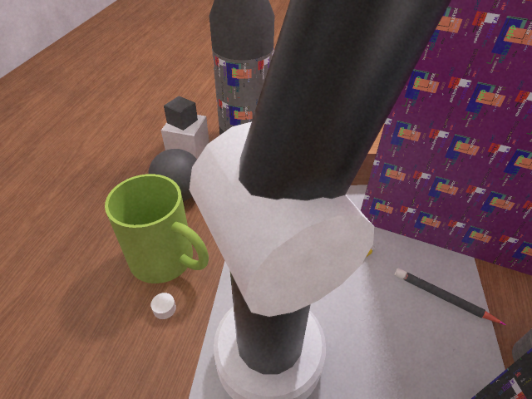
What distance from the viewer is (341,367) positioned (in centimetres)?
35.6

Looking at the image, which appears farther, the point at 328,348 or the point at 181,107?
the point at 181,107

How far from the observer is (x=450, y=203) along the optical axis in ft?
1.332

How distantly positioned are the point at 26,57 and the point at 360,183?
686mm

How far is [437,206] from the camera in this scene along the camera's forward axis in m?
0.416

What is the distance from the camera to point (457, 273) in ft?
1.406

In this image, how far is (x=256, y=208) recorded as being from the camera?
181mm

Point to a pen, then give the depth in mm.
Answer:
[445, 295], 400 mm

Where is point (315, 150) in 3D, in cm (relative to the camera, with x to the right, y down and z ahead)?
(2.1, -2.1, 16.2)

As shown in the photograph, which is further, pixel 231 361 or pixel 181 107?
pixel 181 107

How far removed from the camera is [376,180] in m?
0.425

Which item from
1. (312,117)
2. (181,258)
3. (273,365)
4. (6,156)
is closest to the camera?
(312,117)

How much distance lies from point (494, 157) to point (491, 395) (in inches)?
7.86

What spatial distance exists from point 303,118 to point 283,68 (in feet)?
0.071

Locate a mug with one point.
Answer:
[160,238]

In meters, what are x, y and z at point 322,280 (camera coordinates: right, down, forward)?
(0.030, 0.043, 0.208)

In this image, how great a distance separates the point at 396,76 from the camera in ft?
0.480

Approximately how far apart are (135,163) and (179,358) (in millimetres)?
295

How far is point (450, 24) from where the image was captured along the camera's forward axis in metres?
0.297
